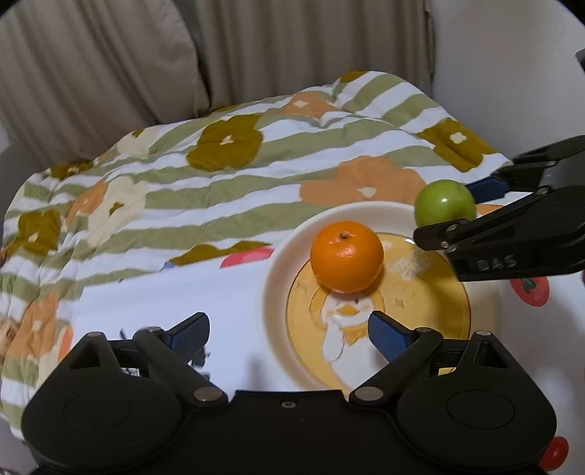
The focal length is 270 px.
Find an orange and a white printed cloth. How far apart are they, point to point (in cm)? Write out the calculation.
Orange: pixel (346, 257), depth ≈ 20.8 cm
White printed cloth: pixel (227, 292), depth ≈ 26.4 cm
Offset in the image plane ≈ 11.1 cm
Depth offset = 26.4 − 20.8 = 5.6 cm
Distance = √(offset in the image plane² + depth offset²) = √(11.1² + 5.6²) = 12.4 cm
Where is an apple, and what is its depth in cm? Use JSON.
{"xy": [444, 208], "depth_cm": 16.9}
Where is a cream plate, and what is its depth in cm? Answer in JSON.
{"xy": [282, 278], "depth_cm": 23.7}
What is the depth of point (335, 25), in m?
0.839
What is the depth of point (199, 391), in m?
0.062
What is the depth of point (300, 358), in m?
0.204
